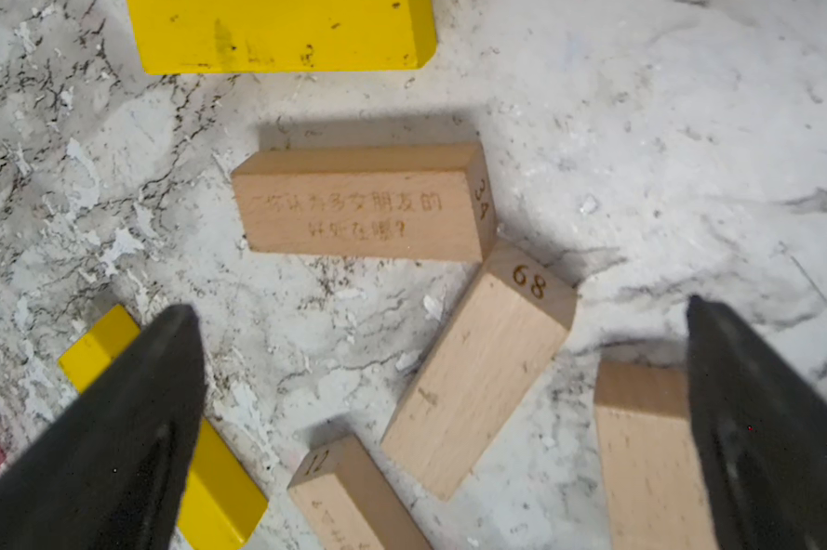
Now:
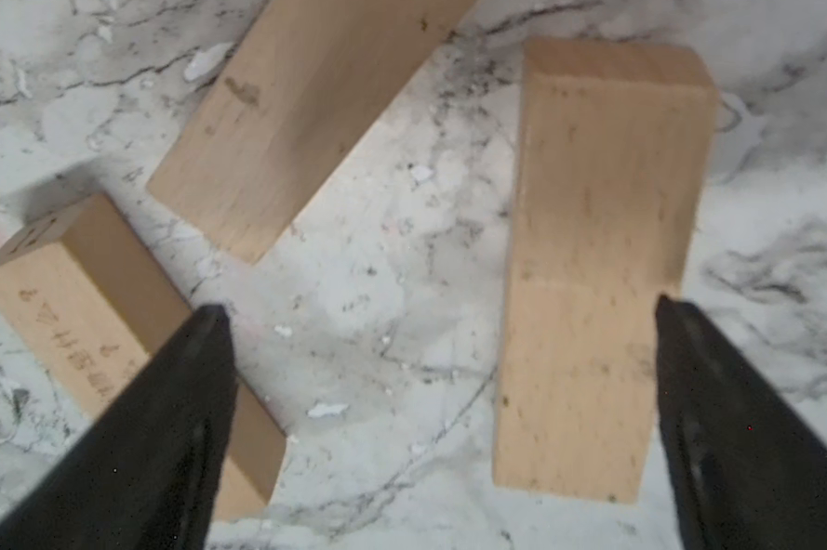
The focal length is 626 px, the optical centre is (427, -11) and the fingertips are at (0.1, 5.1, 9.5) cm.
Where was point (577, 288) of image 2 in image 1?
[655, 545]
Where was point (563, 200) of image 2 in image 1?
[632, 484]
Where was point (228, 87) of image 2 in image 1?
[420, 393]
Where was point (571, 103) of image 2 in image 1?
[623, 423]
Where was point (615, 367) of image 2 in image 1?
out of view
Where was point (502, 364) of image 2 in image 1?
out of view
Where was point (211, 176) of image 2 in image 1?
[415, 444]
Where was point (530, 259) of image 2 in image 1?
[619, 522]
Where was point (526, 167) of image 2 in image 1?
[604, 459]
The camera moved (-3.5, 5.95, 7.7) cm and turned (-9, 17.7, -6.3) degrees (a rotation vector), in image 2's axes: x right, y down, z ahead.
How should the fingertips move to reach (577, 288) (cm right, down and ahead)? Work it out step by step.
In image 1: (655, 545)
Lens distortion: small
Corrected for the turn = (655, 545) rotated by (9, -17.7, 6.3) degrees = (392, 379)
Parallax in x = 392 − 577 = -185 px
Pixels from centre = 392 − 427 = -35 px
Depth = (focal length × move right − pixels from centre × move ahead) / parallax = (626 × (-3.5) − (-35) × 7.7) / (-185) = (-2191 − (-269.5)) / (-185) = -1921.5 / (-185) = 10.4 cm
Right of the camera ≈ 2.5 cm
Down from the camera ≈ 4.7 cm
Offset = (right, down, depth) − fingertips = (2.5, 4.7, 10.4) − (0.1, 5.1, 9.5) = (2.4, -0.4, 0.9) cm
Is that point where the fingertips would close? maybe
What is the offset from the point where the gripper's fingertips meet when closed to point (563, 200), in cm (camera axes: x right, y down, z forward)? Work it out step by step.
In image 1: (632, 484)
Lens distortion: small
Corrected for the turn = (632, 484) rotated by (9, -17.7, 6.3) degrees = (379, 334)
Parallax in x = 379 − 563 = -184 px
Pixels from centre = 379 − 427 = -48 px
Depth = (focal length × move right − pixels from centre × move ahead) / parallax = (626 × (-3.5) − (-48) × 7.7) / (-184) = (-2191 − (-369.6)) / (-184) = -1821.4 / (-184) = 9.9 cm
Right of the camera ≈ 2.1 cm
Down from the camera ≈ 3.1 cm
Offset = (right, down, depth) − fingertips = (2.1, 3.1, 9.9) − (0.1, 5.1, 9.5) = (2.0, -2.0, 0.4) cm
Is that point where the fingertips would close? maybe
